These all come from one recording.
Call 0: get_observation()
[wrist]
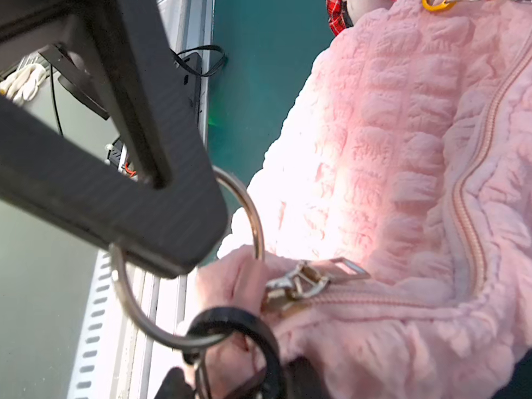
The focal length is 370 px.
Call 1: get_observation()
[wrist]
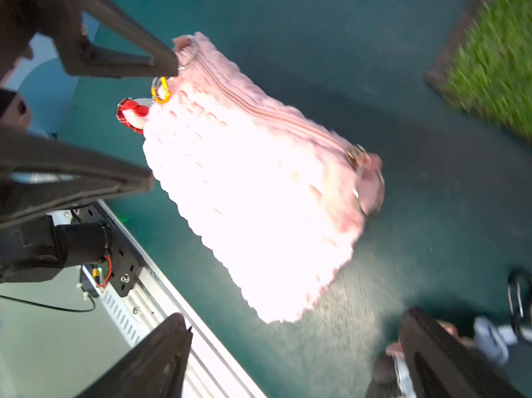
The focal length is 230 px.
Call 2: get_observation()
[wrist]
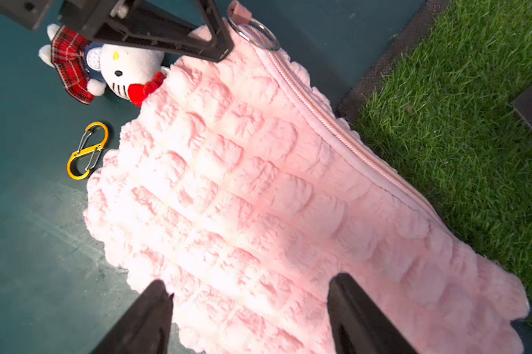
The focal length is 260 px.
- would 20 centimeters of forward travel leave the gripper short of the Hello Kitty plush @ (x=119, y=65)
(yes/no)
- no
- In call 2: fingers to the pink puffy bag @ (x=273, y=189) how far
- 7.4 centimeters
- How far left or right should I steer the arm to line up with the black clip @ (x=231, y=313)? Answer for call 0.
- left: 0.3 centimeters
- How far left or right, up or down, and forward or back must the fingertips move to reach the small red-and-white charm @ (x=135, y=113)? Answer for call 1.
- left: 20.0 centimeters, up: 4.6 centimeters, forward: 24.2 centimeters
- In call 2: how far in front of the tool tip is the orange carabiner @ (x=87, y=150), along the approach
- 14.7 centimeters
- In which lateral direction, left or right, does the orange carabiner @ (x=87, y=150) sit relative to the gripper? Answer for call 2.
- left
